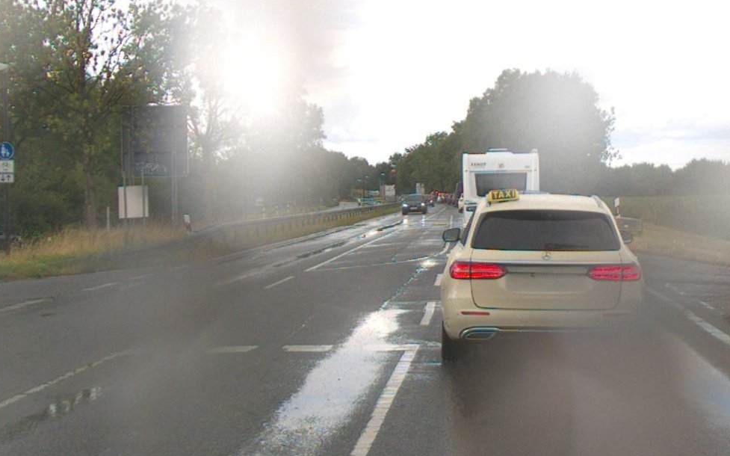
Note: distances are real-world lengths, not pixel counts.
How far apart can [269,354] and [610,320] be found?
12.0ft

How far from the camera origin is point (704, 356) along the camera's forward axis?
11442 millimetres

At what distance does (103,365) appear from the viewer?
11552 mm

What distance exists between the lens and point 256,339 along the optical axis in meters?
13.3

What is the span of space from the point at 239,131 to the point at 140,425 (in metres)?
53.2

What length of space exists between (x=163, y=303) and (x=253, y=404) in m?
9.52

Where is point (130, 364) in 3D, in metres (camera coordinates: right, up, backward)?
(-2.17, -1.21, -11.63)

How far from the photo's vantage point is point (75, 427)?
8.59 m

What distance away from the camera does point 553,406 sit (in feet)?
28.9

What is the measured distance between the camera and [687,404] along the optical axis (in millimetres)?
8789

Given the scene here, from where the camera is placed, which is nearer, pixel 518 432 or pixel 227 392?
pixel 518 432

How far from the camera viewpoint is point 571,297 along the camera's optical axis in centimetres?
992

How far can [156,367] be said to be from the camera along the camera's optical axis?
11538 millimetres

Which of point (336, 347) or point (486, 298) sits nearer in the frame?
point (486, 298)

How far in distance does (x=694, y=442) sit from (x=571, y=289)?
2.68m

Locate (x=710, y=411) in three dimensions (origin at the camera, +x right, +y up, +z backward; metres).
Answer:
(2.54, -1.29, -8.70)

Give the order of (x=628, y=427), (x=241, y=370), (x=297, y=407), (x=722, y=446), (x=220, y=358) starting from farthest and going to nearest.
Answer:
(x=220, y=358) → (x=241, y=370) → (x=297, y=407) → (x=628, y=427) → (x=722, y=446)

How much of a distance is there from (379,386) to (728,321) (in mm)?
6133

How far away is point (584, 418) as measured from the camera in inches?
324

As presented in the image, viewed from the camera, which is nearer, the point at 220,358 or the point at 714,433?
the point at 714,433

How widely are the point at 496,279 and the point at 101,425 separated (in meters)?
3.36

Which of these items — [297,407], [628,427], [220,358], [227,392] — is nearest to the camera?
[628,427]

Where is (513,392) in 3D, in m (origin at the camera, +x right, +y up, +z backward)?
(1.17, -1.25, -9.53)
